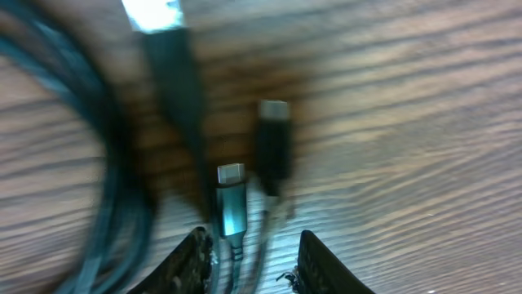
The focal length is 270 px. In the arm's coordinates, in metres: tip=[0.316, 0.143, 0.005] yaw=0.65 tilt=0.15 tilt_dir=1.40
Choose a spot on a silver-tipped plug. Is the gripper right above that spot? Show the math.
Silver-tipped plug: at (231, 200)
Going straight down, the gripper lands at: (254, 222)
Offset right in the image ≈ -0.009 m
Offset up in the image ≈ 0.013 m
Image right, in the arm's axes = (cos(yaw), sin(yaw)) = (cos(0.65), sin(0.65)) = (0.796, 0.605)
Image up, in the arm's axes = (-sin(yaw), cos(yaw)) = (-0.605, 0.796)
Move = offset right * image right + offset up * image up = -0.009 * (0.796, 0.605) + 0.013 * (-0.605, 0.796) = (-0.015, 0.005) m
New position = tip + move = (0.316, 0.143) + (-0.015, 0.005) = (0.301, 0.148) m
Distance to move = sqrt((-0.015)^2 + 0.005^2) = 0.016 m
Lined up (within 0.02 m)? 0.016 < 0.02, so yes
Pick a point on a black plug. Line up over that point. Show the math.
Black plug: at (274, 143)
Going straight down, the gripper lands at: (254, 222)
Offset right in the image ≈ 0.008 m
Offset up in the image ≈ 0.033 m
Image right, in the arm's axes = (cos(yaw), sin(yaw)) = (cos(0.65), sin(0.65)) = (0.796, 0.605)
Image up, in the arm's axes = (-sin(yaw), cos(yaw)) = (-0.605, 0.796)
Move = offset right * image right + offset up * image up = 0.008 * (0.796, 0.605) + 0.033 * (-0.605, 0.796) = (-0.014, 0.031) m
New position = tip + move = (0.316, 0.143) + (-0.014, 0.031) = (0.302, 0.174) m
Distance to move = sqrt((-0.014)^2 + 0.031^2) = 0.034 m
Lined up to begin with (within 0.02 m)? 0.034 >= 0.02, so no
